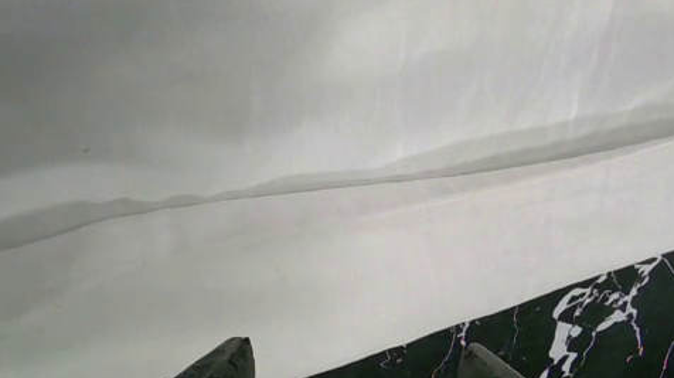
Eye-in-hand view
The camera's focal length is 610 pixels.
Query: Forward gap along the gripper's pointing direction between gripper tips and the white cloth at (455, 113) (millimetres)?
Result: ~101 millimetres
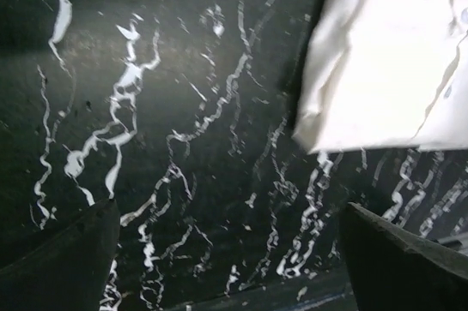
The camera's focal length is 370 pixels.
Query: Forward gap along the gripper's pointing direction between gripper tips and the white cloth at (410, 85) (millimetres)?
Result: ~168 millimetres
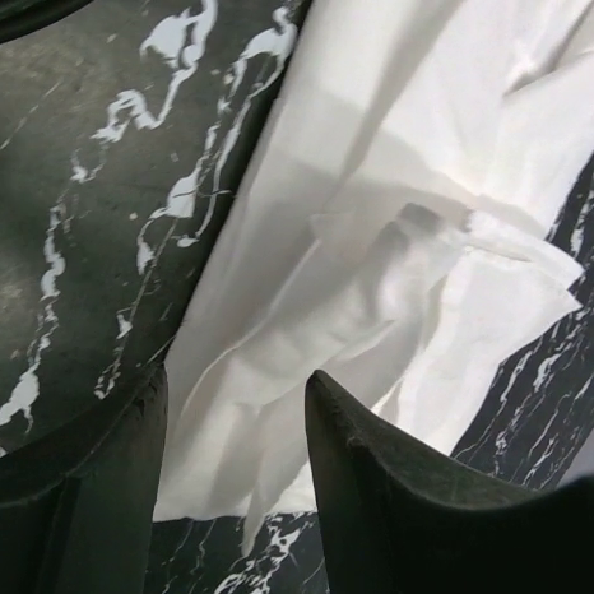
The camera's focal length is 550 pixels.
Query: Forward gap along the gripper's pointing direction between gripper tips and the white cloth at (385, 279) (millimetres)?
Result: ~61 millimetres
